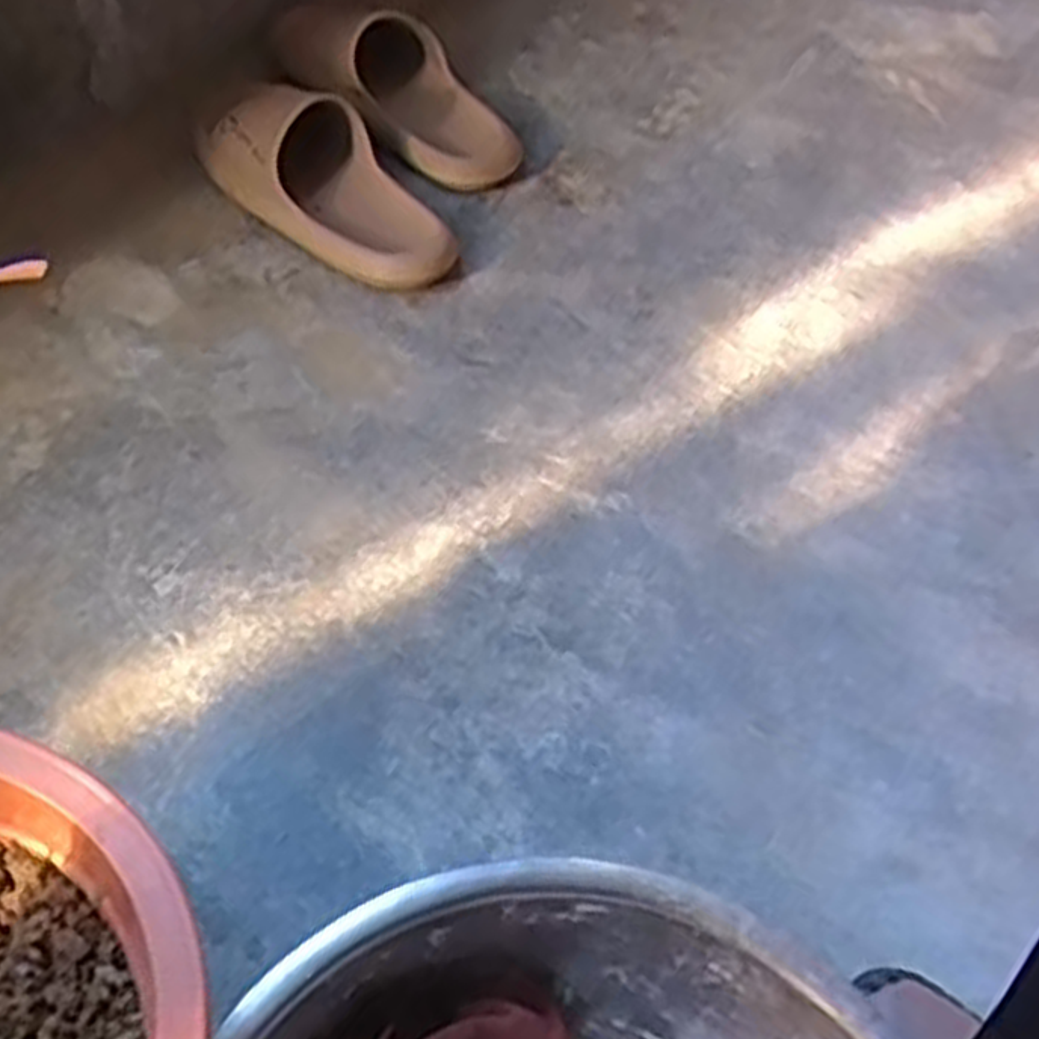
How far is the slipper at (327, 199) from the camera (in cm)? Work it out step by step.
Edge pixels: (221, 102), (449, 273)
True span parallel to the image plane: about 24.5 cm
Apparent span = sqrt((449 - 221)^2 + (273 - 102)^2) = 285 px
Focal length: about 1210 px
Depth = focal length * true span / apparent span = 1210 * 24.5 / 285 = 104.0 cm
